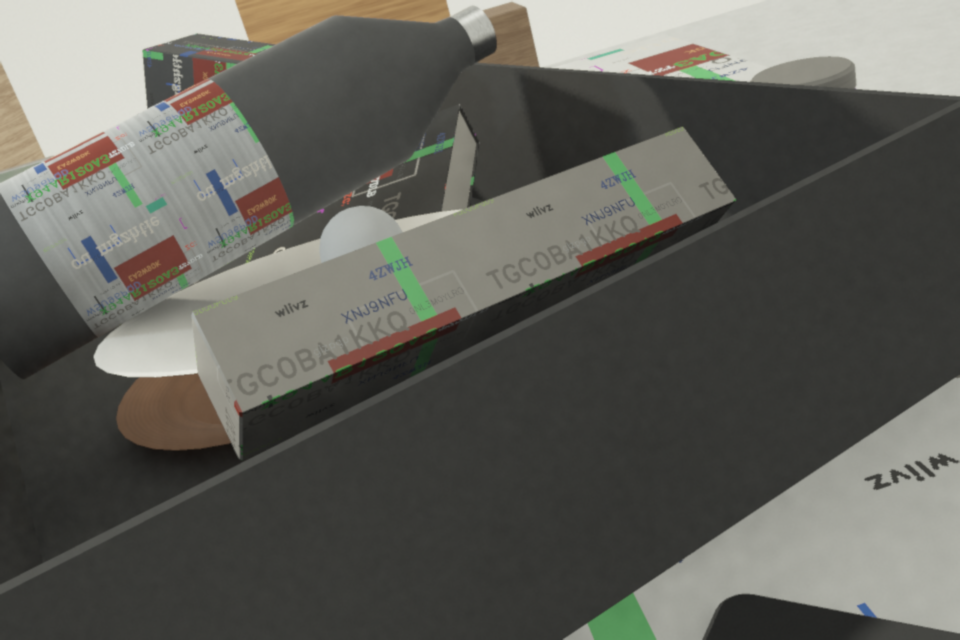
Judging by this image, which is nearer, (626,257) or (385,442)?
(385,442)

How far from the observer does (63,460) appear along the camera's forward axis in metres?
0.559

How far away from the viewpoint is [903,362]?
1.300ft

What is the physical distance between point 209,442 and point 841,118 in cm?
35.3

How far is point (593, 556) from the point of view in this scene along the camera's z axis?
1.101 feet

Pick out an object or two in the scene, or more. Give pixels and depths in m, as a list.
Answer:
- bottle (216, 174): 0.463 m

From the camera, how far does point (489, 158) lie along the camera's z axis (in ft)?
2.460

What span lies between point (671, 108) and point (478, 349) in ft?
0.967

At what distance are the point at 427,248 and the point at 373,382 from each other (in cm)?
5.0

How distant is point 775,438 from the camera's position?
36.8cm

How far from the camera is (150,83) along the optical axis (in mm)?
637

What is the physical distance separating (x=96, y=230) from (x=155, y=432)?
0.138 m

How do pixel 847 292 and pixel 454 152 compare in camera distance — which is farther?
pixel 454 152

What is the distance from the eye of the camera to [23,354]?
17.63 inches

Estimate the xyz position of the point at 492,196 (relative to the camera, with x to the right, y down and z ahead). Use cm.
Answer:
(1.0, -10.1, 77.4)

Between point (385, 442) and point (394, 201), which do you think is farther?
point (394, 201)

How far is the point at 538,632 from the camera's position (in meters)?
0.332

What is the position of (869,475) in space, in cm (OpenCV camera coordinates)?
(15.4, 6.1, 37.5)
